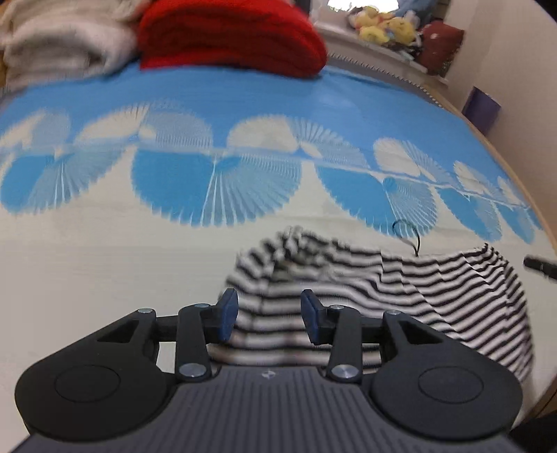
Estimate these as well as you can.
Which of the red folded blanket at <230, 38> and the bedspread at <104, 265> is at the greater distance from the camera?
the red folded blanket
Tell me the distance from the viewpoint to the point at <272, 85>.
619 mm
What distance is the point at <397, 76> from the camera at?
1130 mm
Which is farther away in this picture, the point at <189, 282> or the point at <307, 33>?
the point at <307, 33>
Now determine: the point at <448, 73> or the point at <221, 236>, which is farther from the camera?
the point at <448, 73>
